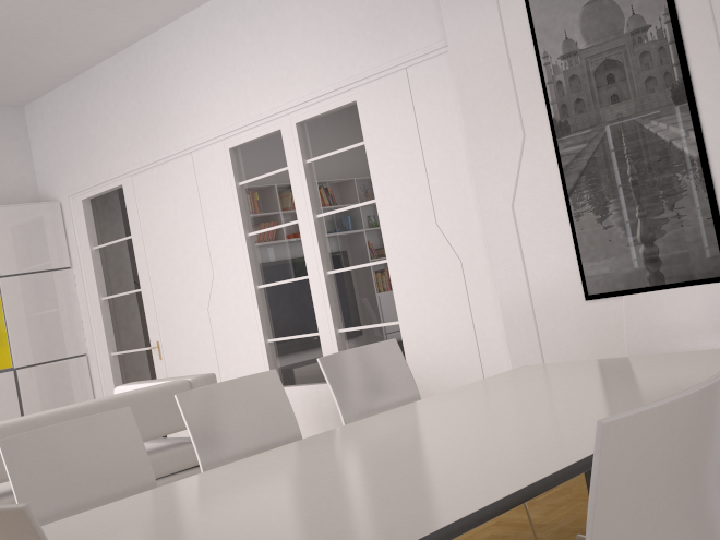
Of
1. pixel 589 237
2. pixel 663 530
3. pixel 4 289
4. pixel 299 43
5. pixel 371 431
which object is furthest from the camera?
pixel 4 289

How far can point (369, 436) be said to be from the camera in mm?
2988

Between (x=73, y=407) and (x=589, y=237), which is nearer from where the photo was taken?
(x=73, y=407)

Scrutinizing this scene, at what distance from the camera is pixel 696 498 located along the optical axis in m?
1.70

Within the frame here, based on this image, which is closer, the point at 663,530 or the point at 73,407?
the point at 663,530

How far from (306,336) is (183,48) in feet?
8.17

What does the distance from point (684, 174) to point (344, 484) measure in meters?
3.04

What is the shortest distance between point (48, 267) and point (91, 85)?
174 centimetres

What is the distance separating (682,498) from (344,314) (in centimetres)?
511

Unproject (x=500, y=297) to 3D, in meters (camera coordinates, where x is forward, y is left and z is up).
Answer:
(5.56, -0.79, -0.15)

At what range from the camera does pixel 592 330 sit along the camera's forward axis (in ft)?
17.0

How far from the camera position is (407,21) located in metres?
5.98

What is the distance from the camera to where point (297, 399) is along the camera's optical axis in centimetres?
708

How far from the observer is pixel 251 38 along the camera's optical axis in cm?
696

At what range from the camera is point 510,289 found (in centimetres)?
551

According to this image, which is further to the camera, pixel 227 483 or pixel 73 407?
pixel 73 407

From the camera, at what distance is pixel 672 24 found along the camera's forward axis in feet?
15.4

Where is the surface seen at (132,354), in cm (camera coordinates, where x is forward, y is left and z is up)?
(919, 218, -80)

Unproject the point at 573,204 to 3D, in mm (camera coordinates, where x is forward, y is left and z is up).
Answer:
(5157, -1120, 346)

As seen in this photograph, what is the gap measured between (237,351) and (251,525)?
17.9 feet

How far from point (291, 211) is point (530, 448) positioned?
474cm

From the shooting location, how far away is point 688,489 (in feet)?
5.46

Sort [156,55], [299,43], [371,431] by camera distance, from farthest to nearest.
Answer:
1. [156,55]
2. [299,43]
3. [371,431]
